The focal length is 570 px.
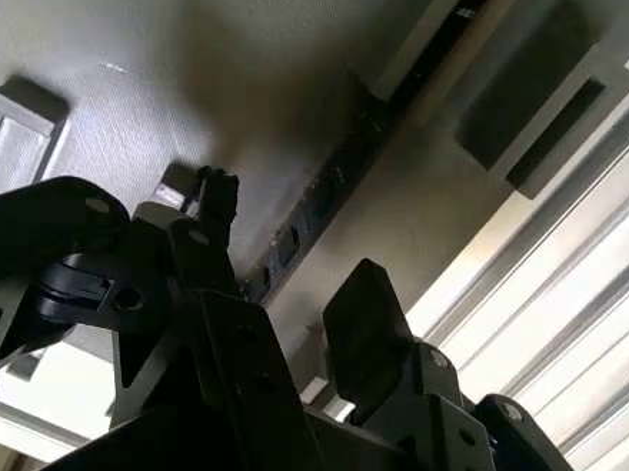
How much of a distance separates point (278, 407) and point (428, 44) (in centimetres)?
9.1

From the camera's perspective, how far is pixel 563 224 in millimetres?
185

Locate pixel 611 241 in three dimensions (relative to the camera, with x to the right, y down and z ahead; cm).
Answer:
(9.5, 0.2, 18.9)

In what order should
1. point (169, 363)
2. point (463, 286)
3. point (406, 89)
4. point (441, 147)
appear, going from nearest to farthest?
point (169, 363) < point (406, 89) < point (441, 147) < point (463, 286)

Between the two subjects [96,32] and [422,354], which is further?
[96,32]

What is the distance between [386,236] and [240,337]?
9.5 centimetres

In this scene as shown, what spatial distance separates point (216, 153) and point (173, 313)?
7.1 cm

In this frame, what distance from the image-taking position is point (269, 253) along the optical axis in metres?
0.168

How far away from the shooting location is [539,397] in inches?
8.55

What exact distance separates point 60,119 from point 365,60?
81 millimetres

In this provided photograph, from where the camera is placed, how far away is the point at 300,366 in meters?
0.182

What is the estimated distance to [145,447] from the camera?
0.069 meters

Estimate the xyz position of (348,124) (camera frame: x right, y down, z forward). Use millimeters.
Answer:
(9, -30, 157)

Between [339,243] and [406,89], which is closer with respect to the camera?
[406,89]

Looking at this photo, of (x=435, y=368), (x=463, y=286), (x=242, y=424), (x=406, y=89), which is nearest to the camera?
(x=242, y=424)

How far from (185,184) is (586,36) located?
112 millimetres

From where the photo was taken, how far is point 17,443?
20.8 centimetres

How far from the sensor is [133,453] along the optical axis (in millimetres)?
67

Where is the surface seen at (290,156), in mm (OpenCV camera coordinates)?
(-7, -22, 159)

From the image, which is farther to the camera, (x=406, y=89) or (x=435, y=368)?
(x=406, y=89)

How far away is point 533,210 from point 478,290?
0.032m

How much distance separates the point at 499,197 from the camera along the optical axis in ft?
0.564

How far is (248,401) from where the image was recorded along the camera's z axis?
73 millimetres
